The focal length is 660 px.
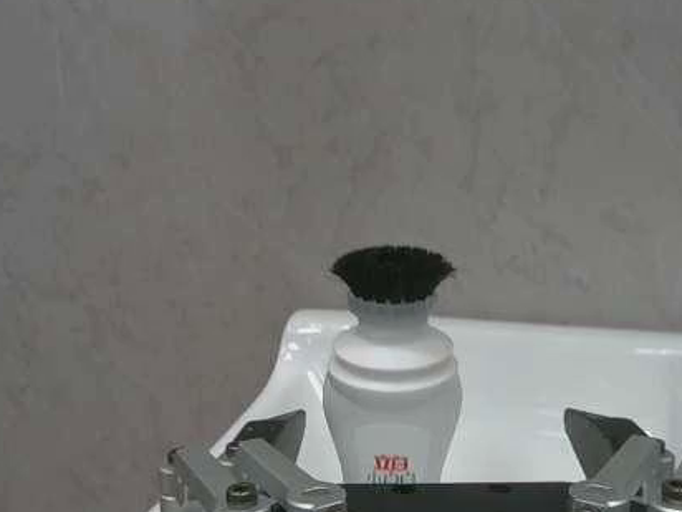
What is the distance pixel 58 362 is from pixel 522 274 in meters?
0.321

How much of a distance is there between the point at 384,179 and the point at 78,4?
0.205 metres

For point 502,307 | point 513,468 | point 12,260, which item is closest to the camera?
point 513,468

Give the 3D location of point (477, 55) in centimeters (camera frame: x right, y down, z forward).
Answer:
(7.2, -10.4, 33.5)

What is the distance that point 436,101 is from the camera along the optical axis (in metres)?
0.346

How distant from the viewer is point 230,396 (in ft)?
1.407

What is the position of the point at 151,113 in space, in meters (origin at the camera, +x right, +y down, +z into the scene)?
(-0.110, -0.083, 0.394)

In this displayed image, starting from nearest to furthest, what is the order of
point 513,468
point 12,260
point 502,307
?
1. point 513,468
2. point 502,307
3. point 12,260

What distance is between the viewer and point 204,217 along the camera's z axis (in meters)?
0.400

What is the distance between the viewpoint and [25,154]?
1.391 ft

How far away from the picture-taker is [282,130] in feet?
1.227

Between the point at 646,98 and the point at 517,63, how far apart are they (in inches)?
2.67

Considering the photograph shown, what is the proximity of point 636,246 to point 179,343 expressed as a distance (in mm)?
286

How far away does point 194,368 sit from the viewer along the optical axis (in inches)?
16.98

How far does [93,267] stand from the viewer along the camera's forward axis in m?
0.434

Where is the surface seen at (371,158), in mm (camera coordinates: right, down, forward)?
(18, -54, 363)

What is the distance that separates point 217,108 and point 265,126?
0.100ft

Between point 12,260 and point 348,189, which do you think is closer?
point 348,189

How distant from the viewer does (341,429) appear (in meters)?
0.189

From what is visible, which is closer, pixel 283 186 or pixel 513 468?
pixel 513 468

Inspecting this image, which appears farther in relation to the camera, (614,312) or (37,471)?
(37,471)

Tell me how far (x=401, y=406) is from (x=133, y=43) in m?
0.297

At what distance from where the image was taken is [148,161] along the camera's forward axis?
40.2 centimetres
